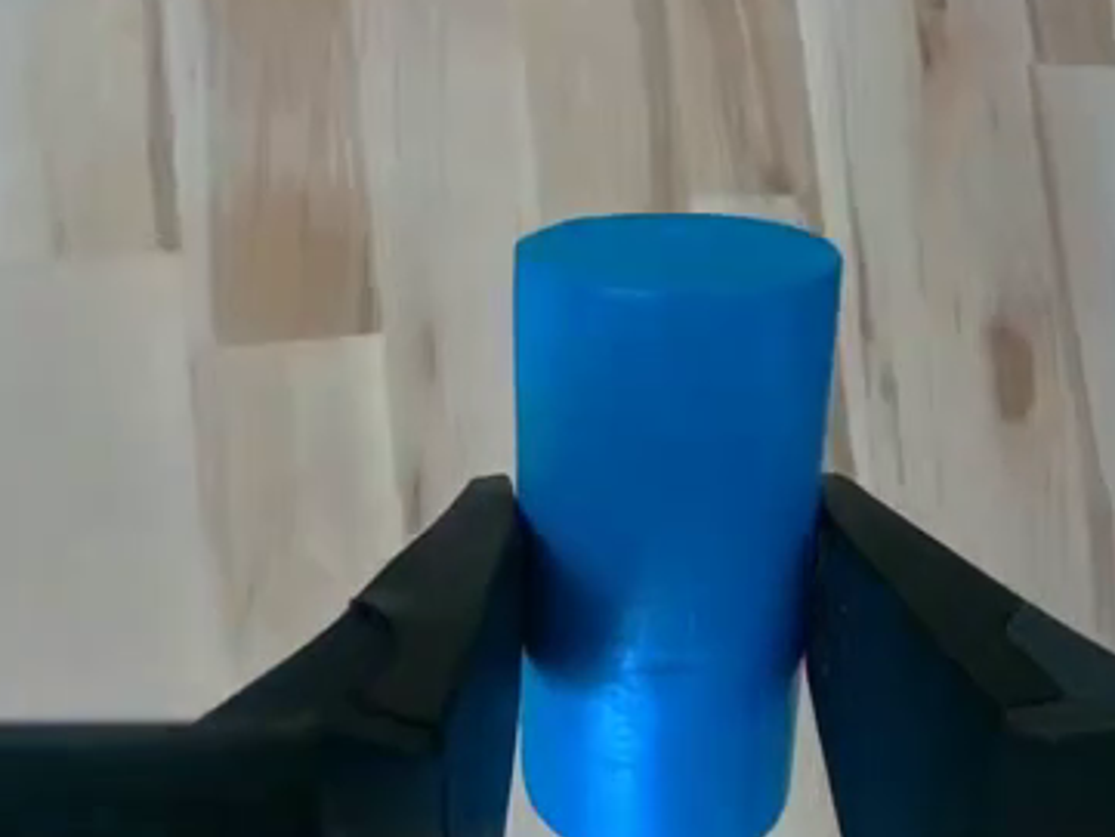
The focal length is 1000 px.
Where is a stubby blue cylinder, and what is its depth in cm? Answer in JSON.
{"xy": [674, 304], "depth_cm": 8.2}
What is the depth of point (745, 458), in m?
0.087
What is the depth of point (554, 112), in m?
0.261
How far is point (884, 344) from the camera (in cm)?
29.4
